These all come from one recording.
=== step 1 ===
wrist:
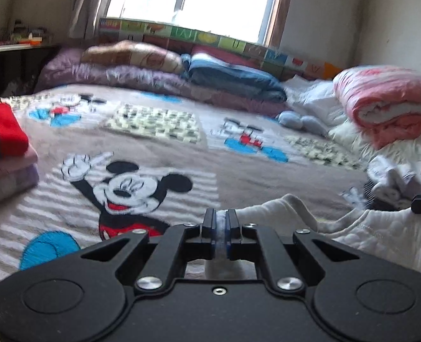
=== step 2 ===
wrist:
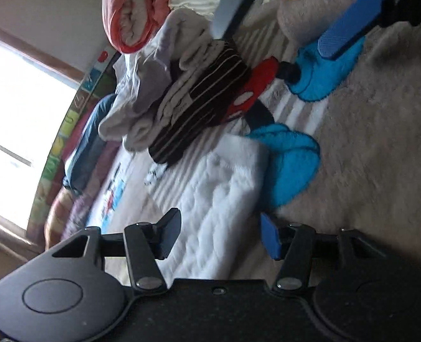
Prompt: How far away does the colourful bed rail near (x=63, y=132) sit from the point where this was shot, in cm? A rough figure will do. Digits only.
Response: 136

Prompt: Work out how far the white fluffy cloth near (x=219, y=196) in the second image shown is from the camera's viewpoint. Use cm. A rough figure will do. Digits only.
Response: 16

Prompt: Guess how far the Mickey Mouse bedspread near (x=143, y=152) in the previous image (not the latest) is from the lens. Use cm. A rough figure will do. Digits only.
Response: 48

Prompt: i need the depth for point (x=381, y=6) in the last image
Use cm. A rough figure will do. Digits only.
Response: 7

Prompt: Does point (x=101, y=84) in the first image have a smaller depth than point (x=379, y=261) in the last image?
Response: no

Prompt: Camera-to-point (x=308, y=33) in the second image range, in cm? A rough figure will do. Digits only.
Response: 15

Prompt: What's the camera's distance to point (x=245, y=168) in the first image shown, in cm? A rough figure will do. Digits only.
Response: 50

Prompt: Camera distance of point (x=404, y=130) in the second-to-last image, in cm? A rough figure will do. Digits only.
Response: 71

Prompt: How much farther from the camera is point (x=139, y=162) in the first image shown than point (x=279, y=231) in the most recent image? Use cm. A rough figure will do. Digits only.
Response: 34

